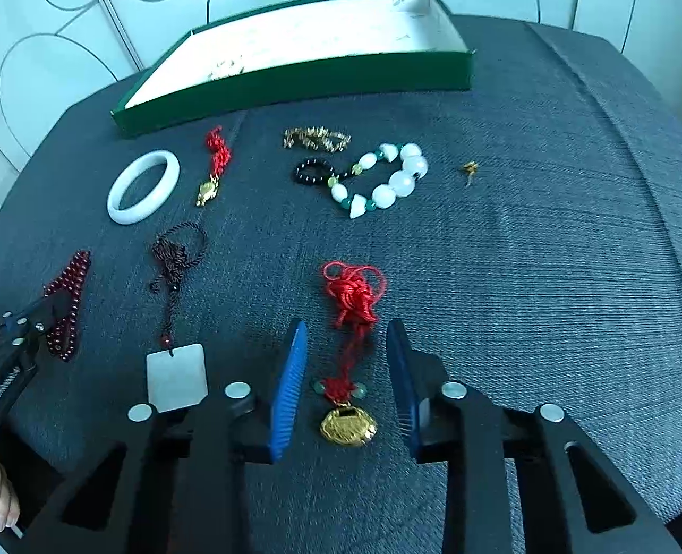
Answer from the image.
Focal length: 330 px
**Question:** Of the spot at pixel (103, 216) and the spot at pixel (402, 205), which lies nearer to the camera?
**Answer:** the spot at pixel (402, 205)

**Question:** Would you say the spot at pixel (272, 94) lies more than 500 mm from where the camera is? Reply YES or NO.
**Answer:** NO

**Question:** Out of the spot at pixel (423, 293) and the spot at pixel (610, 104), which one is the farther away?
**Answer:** the spot at pixel (610, 104)

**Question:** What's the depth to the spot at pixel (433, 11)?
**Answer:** 273 mm

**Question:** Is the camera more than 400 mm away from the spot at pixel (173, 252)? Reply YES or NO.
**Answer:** NO

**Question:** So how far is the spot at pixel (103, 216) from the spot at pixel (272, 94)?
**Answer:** 172 mm

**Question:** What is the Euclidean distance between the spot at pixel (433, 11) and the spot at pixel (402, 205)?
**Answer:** 292 mm

